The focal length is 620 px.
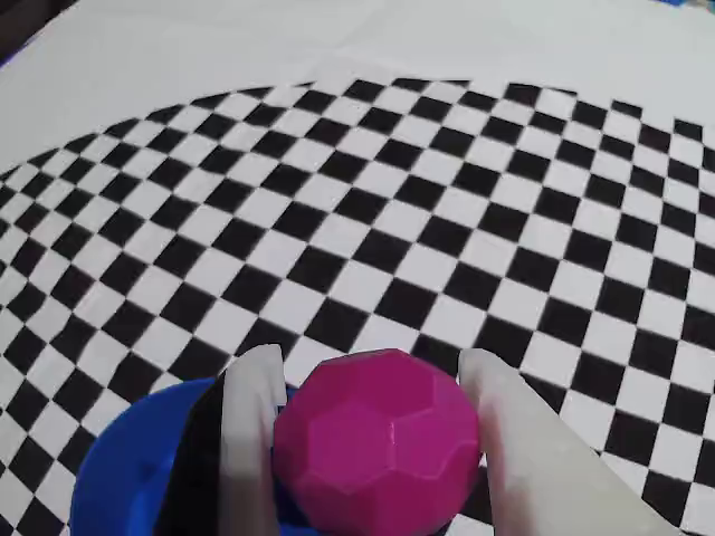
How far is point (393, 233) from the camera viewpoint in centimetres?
26.7

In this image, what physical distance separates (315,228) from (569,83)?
183 mm

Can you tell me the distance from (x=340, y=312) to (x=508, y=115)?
0.152 metres

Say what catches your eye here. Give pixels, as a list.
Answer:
- pink ball (378, 441)

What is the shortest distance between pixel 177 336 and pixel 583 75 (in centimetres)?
27.7

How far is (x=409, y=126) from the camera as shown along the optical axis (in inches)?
12.36

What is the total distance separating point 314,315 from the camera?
0.787 ft

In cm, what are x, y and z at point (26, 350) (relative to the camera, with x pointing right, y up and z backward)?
(-17.1, -3.9, -22.6)

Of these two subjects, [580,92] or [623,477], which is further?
[580,92]

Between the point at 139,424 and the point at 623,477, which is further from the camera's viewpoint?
the point at 623,477

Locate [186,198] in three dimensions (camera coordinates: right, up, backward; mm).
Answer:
(-105, 32, -282)

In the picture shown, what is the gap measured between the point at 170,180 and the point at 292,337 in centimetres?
11.8

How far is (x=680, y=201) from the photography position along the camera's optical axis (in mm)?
281

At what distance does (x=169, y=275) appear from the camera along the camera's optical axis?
25.3 centimetres

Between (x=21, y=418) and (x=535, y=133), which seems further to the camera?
(x=535, y=133)

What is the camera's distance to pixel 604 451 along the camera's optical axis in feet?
0.662

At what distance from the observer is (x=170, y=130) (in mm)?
316

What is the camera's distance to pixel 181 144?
30.7 centimetres
